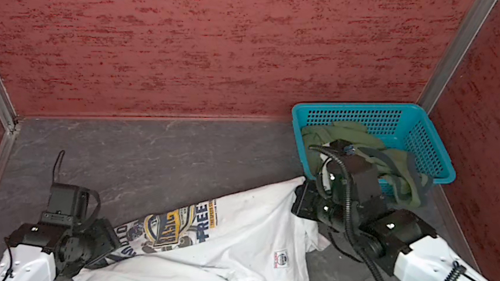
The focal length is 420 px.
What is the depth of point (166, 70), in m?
1.131
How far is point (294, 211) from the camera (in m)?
0.729
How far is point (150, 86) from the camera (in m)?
1.180
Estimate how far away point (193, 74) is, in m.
1.144
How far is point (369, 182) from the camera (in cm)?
60.2
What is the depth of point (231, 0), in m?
0.977
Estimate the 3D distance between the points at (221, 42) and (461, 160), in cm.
67.7
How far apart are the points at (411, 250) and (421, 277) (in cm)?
3.5
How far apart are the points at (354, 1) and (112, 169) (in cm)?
72.3
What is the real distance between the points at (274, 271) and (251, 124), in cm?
51.5
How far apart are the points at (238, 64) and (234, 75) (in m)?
0.039
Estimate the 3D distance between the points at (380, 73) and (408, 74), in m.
0.079
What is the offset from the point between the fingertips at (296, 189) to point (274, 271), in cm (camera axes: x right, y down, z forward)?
-4.2, 16.4, 1.4
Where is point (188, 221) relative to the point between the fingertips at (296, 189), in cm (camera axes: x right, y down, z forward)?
-21.3, 7.6, 9.3
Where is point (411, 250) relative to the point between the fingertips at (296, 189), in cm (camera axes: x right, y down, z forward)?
7.6, 5.8, -29.0
